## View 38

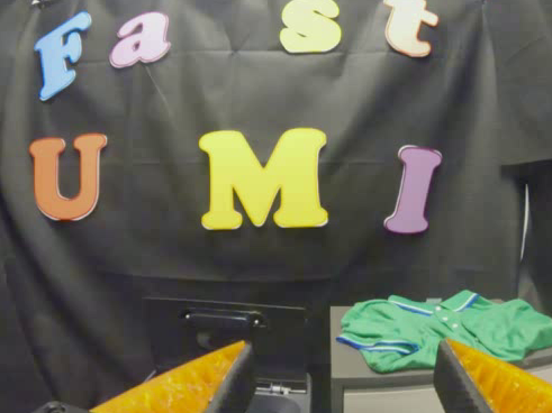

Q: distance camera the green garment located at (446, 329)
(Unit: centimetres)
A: 51.7
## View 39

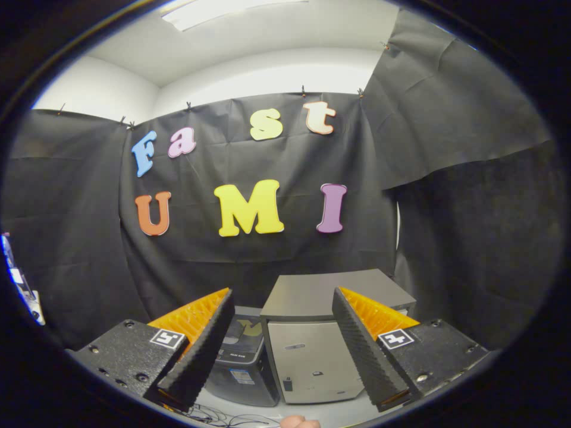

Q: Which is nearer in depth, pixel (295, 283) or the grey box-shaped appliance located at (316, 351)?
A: grey box-shaped appliance located at (316, 351)
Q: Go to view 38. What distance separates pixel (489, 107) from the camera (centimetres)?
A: 95.0
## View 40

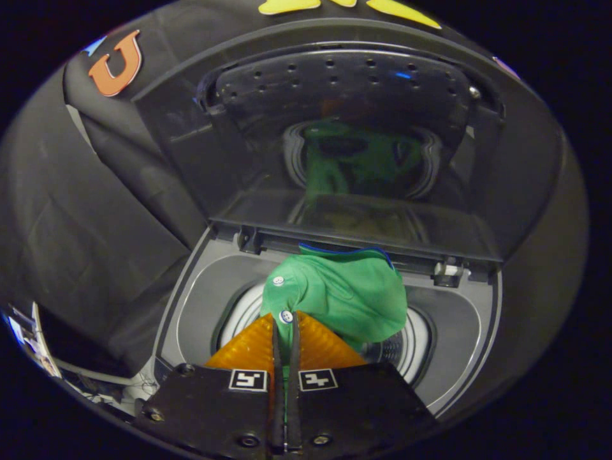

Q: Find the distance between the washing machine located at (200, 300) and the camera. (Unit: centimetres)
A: 22.2
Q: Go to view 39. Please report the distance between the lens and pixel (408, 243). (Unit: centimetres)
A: 79.2
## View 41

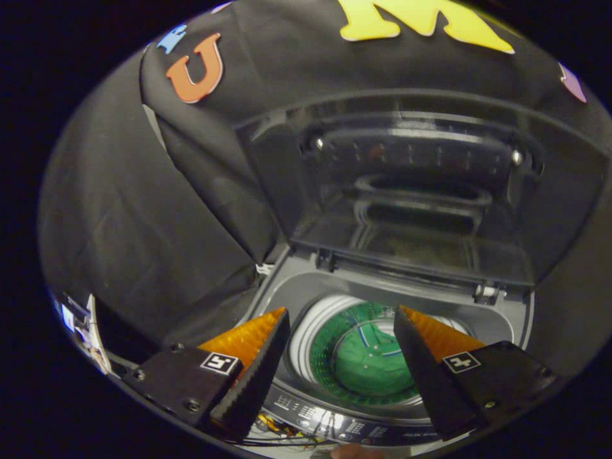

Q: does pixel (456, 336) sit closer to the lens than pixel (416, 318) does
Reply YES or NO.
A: YES
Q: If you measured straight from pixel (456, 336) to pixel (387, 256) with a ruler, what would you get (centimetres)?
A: 14.9
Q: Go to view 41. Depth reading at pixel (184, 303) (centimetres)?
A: 96.9
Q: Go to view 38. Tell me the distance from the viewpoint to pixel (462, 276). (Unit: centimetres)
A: 98.3
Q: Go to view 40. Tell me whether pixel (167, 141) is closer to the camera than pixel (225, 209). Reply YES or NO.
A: YES
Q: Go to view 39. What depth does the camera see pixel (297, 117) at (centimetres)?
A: 102.0
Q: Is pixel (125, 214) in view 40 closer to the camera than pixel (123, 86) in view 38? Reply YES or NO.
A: YES
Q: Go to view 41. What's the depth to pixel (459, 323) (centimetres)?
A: 19.1
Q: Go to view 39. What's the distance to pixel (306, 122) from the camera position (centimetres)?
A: 101.2
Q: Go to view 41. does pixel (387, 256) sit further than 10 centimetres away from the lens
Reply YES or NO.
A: YES
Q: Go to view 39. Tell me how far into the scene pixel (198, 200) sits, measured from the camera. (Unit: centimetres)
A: 104.0
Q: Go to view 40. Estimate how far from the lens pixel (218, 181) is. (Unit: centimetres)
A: 17.8
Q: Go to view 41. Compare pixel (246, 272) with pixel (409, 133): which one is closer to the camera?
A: pixel (409, 133)
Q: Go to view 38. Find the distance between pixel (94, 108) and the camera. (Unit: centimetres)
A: 109.7
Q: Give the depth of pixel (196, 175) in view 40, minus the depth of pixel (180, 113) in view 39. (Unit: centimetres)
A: -90.8
